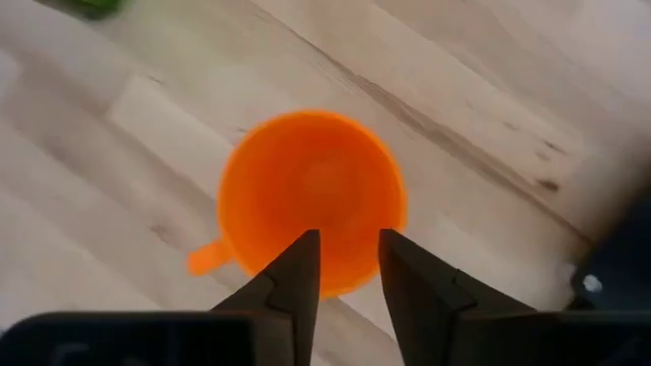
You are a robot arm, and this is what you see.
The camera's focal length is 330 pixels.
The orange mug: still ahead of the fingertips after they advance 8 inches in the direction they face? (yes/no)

No.

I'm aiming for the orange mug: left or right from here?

Left.

